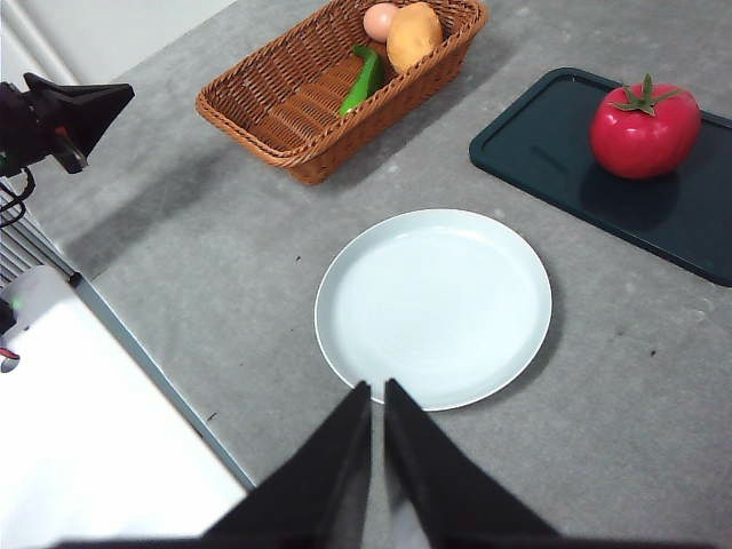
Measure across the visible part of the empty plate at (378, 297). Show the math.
Physical size ≈ 18.4 cm
Edges: (324, 272), (543, 340)
Size in the image = √((543 − 324)² + (340 − 272)²) = 229 px
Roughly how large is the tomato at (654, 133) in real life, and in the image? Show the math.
Physical size ≈ 7.7 cm
Edges: (596, 111), (691, 147)
Size in the image = √((691 − 596)² + (147 − 111)²) = 102 px
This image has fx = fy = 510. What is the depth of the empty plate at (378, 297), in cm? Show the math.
Distance = focal length × physical size / size in the image = 510 × 18.4 / 229 = 41.0 cm
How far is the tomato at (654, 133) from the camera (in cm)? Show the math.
Distance = focal length × physical size / size in the image = 510 × 7.7 / 102 = 38.5 cm
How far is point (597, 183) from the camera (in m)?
0.450
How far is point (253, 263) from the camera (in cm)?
48.7
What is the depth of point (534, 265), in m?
0.405
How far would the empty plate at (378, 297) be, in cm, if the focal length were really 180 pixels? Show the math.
Distance = focal length × physical size / size in the image = 180 × 18.4 / 229 = 14.5 cm
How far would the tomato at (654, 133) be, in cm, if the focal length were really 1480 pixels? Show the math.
Distance = focal length × physical size / size in the image = 1480 × 7.7 / 102 = 111.7 cm
